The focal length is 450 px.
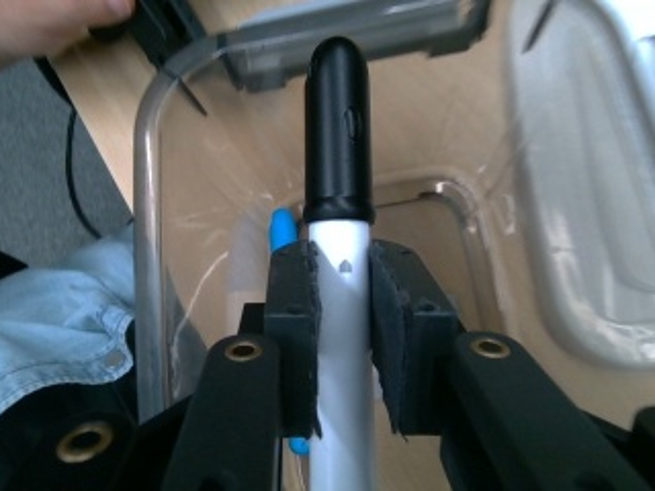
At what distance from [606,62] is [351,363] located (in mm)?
125

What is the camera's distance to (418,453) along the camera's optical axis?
241 mm

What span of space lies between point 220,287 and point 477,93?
19.9 centimetres

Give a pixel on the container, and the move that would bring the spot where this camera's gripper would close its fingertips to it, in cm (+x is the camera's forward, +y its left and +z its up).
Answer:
(156, 205), offset (4.0, 6.3, 2.1)

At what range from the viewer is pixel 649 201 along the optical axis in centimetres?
13.4

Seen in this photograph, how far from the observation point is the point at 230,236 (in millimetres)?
277

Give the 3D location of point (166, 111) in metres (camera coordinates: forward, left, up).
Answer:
(0.159, 0.059, 0.049)

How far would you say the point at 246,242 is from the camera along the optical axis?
276mm

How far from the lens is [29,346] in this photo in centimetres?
29.6

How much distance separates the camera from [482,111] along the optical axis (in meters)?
0.276

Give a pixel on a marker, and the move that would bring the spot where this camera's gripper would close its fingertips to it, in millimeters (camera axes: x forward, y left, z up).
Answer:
[340, 205], offset (-4, 0, 16)

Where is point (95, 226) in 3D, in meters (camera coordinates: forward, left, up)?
(0.994, 0.536, 0.045)

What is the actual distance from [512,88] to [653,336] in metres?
0.157

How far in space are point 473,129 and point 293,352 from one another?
9.34 inches

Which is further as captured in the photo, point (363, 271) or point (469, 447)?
point (363, 271)

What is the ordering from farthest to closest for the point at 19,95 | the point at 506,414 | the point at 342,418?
the point at 19,95 → the point at 342,418 → the point at 506,414

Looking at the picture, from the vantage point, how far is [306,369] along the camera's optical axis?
76 millimetres

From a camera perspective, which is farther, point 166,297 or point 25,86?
point 25,86

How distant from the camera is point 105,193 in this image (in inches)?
39.69
